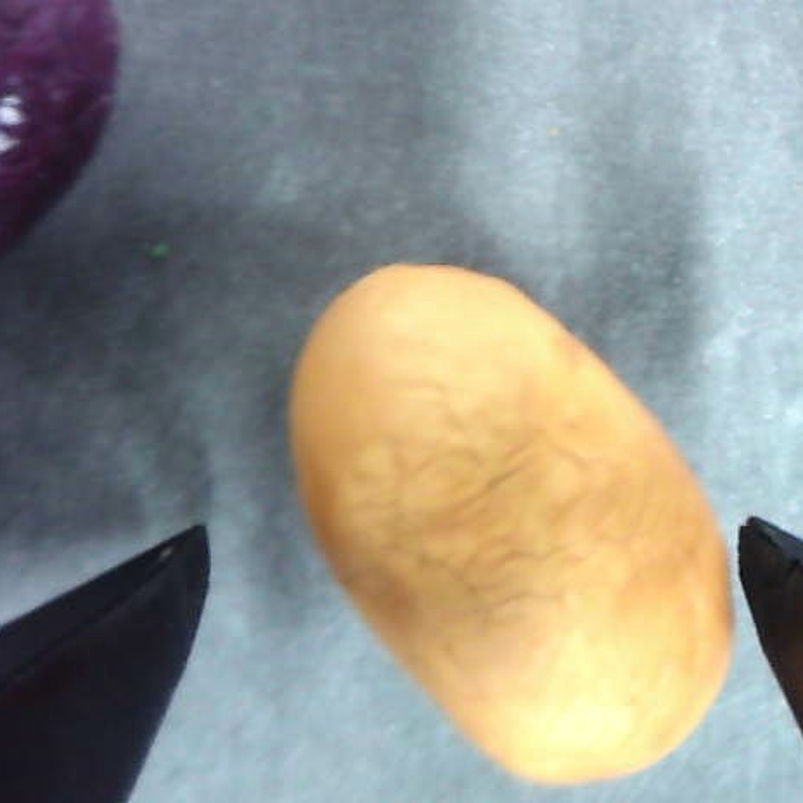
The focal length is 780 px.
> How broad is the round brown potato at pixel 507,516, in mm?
Something like 54 mm.
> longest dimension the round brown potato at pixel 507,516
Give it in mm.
Approximately 85 mm.
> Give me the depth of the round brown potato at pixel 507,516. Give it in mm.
Around 109 mm.
